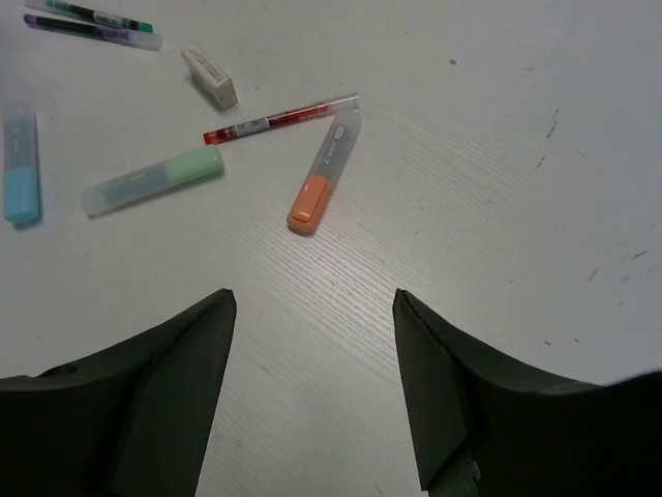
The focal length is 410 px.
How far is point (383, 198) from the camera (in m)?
0.338
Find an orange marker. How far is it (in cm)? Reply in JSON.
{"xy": [304, 217], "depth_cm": 31.4}
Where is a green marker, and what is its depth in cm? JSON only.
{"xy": [201, 163], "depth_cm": 33.1}
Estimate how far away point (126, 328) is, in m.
0.304
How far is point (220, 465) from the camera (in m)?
0.273
